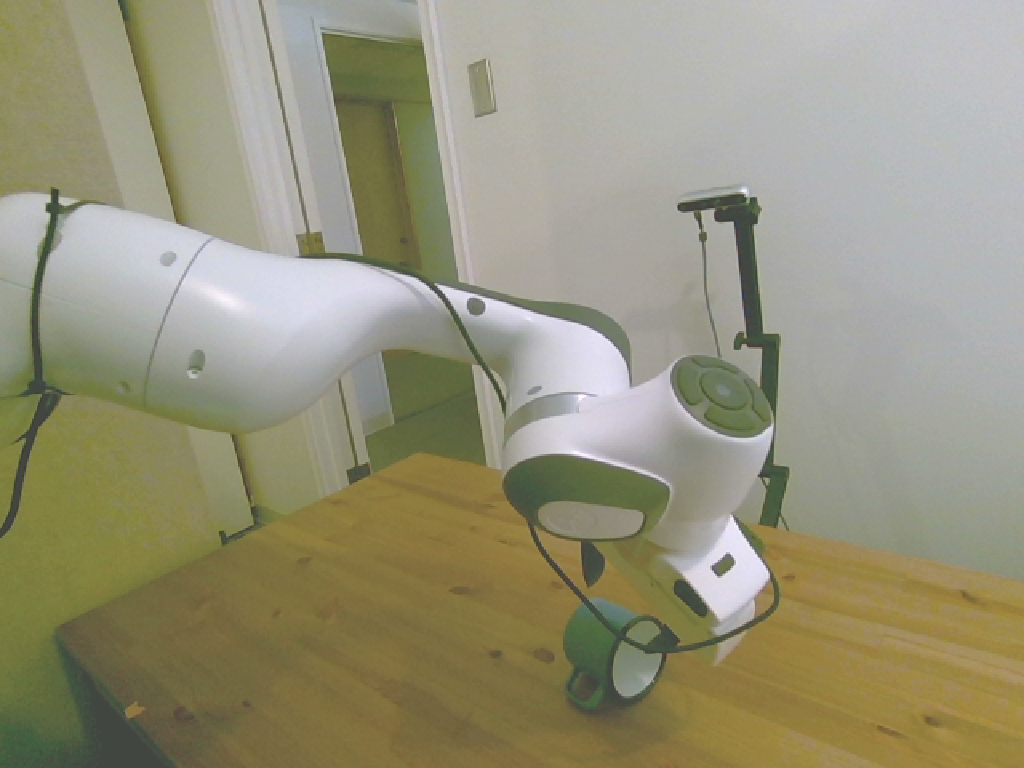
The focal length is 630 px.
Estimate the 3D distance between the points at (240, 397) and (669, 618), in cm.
39.8
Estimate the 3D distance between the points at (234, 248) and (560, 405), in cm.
22.2
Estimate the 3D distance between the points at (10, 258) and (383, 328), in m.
0.197
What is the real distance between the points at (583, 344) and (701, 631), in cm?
25.5
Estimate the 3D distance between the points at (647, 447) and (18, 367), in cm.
34.5
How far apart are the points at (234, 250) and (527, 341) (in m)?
0.211
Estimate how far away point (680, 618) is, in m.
0.526
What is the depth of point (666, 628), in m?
0.568
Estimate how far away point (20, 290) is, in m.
0.304
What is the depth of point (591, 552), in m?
0.628
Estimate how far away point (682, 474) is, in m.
0.401
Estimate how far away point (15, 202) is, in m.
0.319
